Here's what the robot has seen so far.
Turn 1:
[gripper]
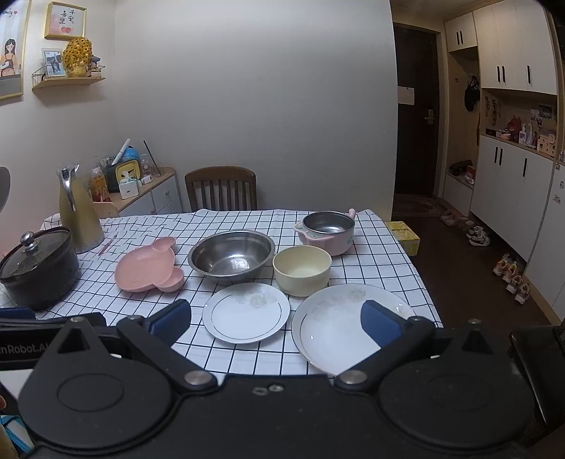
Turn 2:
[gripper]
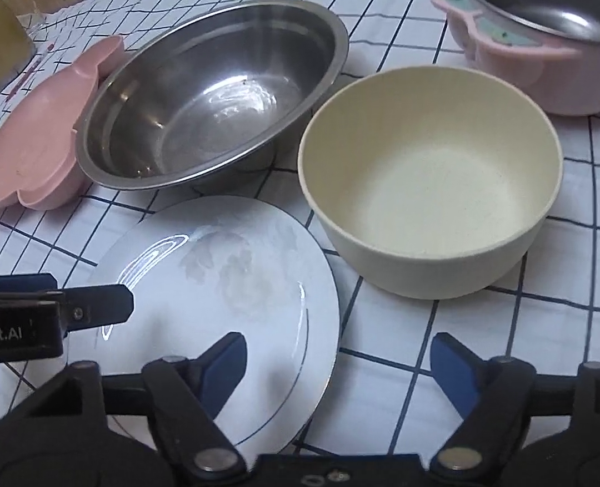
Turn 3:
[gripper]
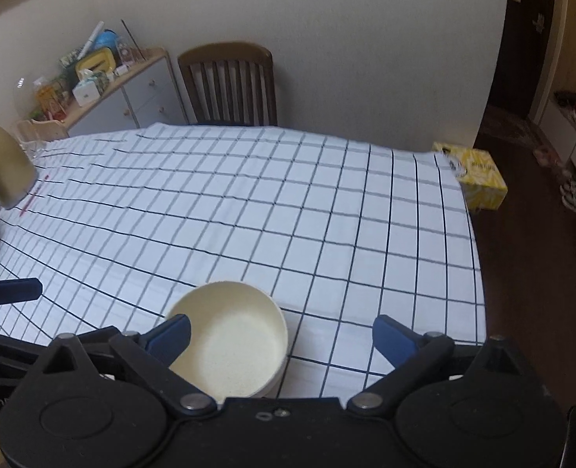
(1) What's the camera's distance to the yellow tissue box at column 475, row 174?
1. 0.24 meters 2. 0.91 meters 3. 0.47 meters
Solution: 2
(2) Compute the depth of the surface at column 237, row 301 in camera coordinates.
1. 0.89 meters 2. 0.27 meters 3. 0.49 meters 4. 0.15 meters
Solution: 2
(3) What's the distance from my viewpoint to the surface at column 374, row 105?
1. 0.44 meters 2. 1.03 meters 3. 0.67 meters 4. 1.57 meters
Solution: 2
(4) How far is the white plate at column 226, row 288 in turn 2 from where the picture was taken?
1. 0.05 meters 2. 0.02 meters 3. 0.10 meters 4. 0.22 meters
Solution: 4
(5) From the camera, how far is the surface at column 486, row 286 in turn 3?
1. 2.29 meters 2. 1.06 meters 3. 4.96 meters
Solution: 2
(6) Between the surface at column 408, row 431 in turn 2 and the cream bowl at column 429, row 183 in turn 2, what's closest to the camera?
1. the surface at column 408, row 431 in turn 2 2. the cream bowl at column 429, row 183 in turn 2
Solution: 1
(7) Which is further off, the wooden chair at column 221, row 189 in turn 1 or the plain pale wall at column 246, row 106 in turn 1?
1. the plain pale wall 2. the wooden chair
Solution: 2
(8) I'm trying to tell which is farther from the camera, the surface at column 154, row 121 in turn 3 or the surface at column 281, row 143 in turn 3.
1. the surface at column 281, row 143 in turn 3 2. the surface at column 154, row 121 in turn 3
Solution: 2
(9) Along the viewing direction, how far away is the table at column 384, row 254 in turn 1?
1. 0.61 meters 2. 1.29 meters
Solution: 1
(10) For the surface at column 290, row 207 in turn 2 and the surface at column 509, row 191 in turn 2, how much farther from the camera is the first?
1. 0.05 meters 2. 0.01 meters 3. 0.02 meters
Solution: 1
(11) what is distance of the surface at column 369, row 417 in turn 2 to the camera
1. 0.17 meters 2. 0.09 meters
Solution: 1
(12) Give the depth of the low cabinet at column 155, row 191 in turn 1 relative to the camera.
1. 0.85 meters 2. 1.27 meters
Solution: 2
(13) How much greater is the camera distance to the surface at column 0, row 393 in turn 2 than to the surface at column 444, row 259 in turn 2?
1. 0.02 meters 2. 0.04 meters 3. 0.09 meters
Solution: 3
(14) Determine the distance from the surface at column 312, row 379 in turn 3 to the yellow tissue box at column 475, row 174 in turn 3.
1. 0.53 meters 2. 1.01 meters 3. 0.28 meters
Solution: 2
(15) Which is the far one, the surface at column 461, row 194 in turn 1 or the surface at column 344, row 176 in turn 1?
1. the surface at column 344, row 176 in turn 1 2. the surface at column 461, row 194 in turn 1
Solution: 2
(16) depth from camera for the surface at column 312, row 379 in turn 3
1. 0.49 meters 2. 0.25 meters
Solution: 2
